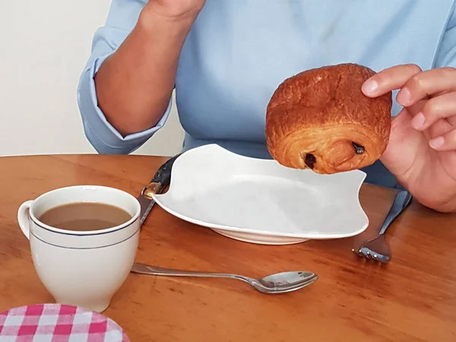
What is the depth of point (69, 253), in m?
0.520
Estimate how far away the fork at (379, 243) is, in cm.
70.7
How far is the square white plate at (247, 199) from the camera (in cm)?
81.3
